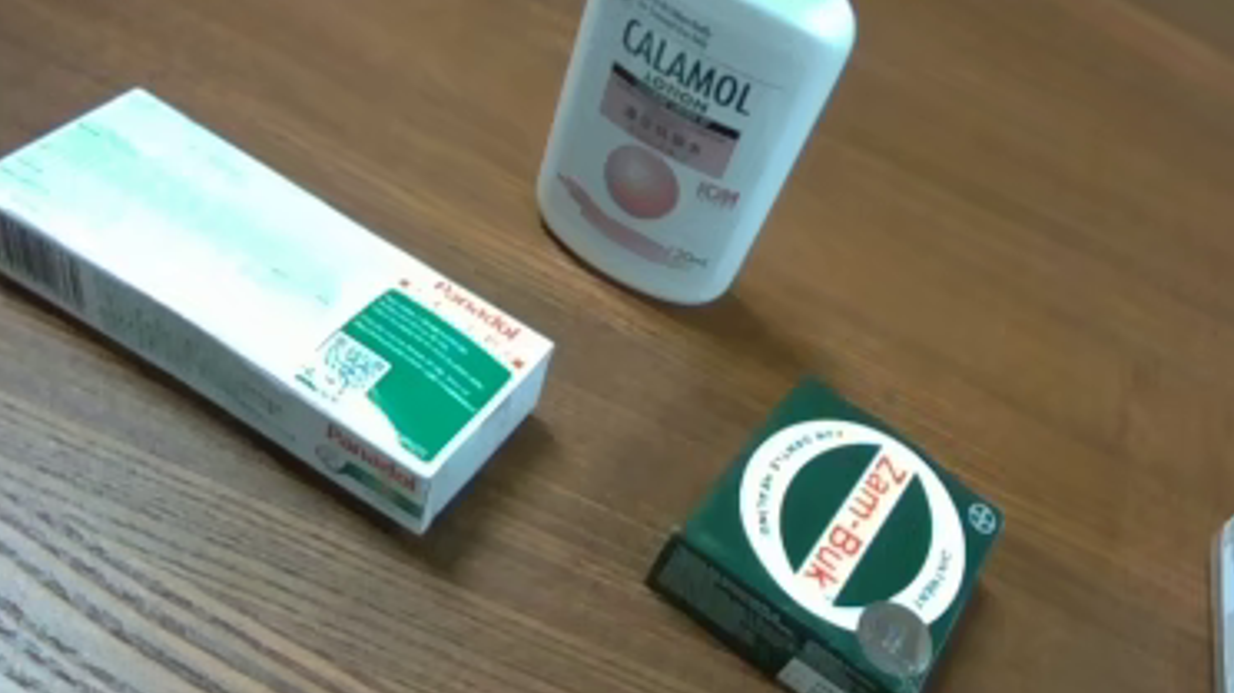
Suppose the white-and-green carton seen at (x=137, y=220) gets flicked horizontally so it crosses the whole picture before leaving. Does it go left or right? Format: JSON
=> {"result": "right"}
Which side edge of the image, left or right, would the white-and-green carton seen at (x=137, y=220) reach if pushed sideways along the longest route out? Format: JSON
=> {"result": "right"}
